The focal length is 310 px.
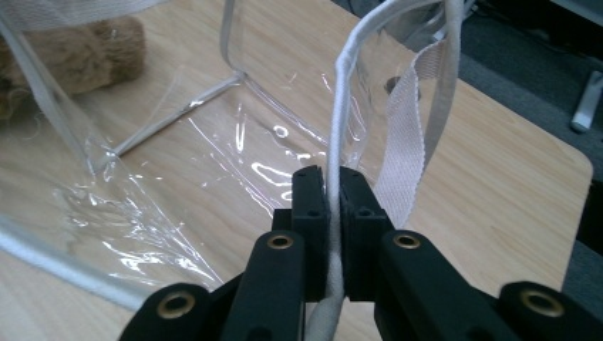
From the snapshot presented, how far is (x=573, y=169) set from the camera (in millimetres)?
383

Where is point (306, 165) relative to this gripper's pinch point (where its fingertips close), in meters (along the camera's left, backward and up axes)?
(0.003, -0.220, 0.012)

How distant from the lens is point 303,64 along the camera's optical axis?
0.41 m

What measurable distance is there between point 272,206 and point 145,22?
304 millimetres

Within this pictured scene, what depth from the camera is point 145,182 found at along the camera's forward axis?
0.29 m

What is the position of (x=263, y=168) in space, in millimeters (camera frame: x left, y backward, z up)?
(38, -321, 2)

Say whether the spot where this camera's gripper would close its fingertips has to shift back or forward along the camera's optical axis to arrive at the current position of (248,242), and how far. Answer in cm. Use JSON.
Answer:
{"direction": "forward", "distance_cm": 16.7}

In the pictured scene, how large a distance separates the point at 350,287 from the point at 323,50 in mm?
397

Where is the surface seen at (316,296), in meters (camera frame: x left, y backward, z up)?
(-0.004, -0.079, -0.032)

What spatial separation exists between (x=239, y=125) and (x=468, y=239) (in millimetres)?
269

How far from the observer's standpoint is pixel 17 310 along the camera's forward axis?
0.23 meters

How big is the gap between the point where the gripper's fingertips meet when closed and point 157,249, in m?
0.21

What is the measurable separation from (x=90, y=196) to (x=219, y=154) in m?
0.12

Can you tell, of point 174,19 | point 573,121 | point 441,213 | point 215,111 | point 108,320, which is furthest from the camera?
point 573,121

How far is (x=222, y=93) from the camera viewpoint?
363 mm

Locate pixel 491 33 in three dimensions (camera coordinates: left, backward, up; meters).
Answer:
(-1.011, -1.628, 0.727)

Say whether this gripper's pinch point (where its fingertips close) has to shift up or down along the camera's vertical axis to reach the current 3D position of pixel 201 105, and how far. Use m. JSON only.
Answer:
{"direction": "up", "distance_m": 0.079}

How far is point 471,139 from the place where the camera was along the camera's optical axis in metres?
0.38

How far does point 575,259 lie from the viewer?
3.467 ft

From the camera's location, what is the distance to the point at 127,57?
344mm

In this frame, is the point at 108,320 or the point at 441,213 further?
the point at 441,213

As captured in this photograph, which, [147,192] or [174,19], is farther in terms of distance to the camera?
[174,19]

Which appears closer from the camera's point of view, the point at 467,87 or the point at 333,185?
the point at 333,185

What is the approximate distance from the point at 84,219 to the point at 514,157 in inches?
18.54

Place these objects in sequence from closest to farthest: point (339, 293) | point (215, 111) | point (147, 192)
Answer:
point (339, 293)
point (147, 192)
point (215, 111)

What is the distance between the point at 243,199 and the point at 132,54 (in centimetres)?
21.4

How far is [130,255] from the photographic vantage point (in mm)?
264
